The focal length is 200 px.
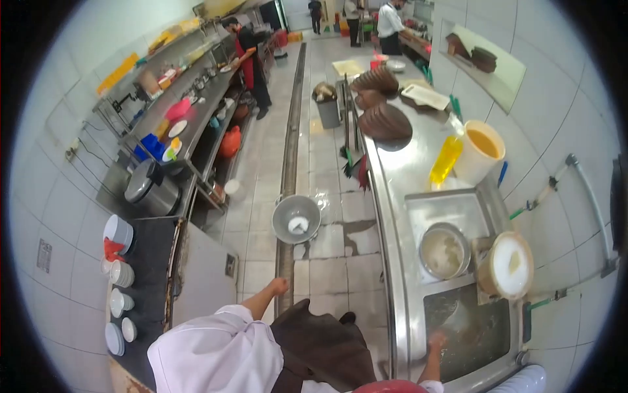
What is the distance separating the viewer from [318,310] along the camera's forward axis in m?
1.38

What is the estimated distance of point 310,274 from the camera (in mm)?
1602

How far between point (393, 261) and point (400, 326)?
25.5 centimetres

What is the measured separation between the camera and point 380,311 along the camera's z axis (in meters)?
1.23

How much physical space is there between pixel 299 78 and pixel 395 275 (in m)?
3.87

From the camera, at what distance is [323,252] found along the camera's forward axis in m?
1.65

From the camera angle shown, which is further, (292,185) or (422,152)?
(292,185)

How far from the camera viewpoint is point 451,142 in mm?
653

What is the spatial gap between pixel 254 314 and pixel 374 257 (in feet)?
4.12

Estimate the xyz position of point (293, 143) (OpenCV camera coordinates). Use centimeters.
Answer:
(-30.6, -75.5, 239.8)

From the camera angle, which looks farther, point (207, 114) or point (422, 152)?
point (207, 114)

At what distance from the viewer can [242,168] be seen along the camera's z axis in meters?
2.28

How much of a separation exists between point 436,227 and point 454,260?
178 mm

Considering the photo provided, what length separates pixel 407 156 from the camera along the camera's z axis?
0.94 meters

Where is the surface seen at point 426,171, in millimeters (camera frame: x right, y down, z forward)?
(539, -166, 896)

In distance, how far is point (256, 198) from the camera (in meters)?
2.08

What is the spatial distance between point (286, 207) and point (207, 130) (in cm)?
124.6

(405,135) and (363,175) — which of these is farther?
(363,175)

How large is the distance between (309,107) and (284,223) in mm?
1862

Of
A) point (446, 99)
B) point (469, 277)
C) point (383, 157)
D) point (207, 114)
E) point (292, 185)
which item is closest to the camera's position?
point (469, 277)

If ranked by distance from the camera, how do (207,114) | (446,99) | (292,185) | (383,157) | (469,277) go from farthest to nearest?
(292,185) > (207,114) > (446,99) > (383,157) > (469,277)

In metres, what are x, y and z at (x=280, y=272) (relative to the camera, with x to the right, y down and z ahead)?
(-0.330, 0.589, 1.644)

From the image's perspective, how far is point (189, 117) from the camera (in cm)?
155.4
